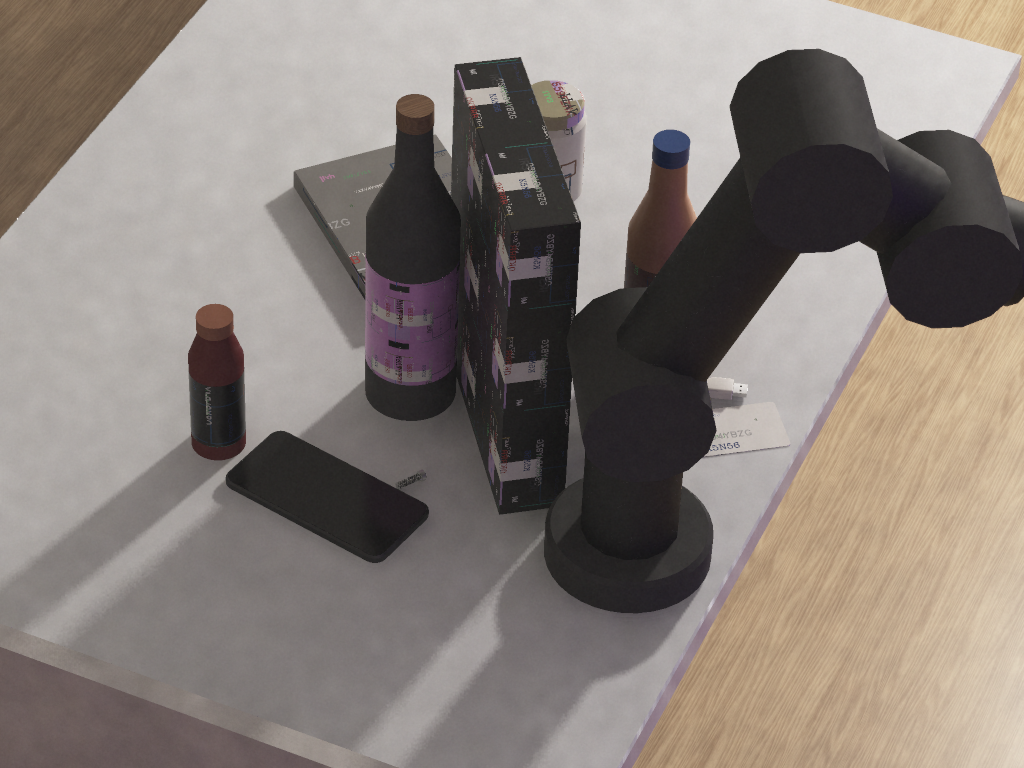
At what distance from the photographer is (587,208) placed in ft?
10.244

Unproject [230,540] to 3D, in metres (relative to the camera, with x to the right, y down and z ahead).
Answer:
(-0.224, 0.125, 2.804)

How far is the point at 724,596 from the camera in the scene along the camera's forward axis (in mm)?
2803

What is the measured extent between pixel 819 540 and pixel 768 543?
0.190ft

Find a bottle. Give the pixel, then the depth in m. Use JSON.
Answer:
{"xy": [412, 277], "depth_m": 2.806}

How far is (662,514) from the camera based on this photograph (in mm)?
2730

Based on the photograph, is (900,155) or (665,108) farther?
(665,108)

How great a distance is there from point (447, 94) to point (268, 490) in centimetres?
55.1

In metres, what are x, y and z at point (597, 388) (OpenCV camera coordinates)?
(0.064, 0.003, 2.628)

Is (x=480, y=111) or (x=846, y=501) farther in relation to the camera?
(x=846, y=501)

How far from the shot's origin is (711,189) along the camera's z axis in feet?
10.326

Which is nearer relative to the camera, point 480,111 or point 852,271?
point 480,111

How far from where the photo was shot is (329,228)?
3064mm

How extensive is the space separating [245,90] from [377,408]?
0.446m

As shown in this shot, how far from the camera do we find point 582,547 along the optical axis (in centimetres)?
276.2

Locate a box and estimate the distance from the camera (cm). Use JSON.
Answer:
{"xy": [513, 282], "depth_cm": 266.7}

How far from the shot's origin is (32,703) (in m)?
2.564

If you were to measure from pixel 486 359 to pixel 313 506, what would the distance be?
183 mm

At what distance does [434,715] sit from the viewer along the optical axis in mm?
2674
